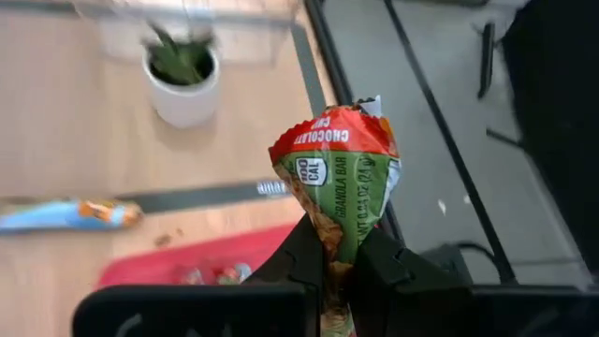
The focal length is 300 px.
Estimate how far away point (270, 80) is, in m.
0.43
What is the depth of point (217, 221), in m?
0.34
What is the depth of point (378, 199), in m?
0.08
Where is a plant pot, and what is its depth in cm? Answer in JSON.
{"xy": [185, 103], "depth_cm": 32.1}
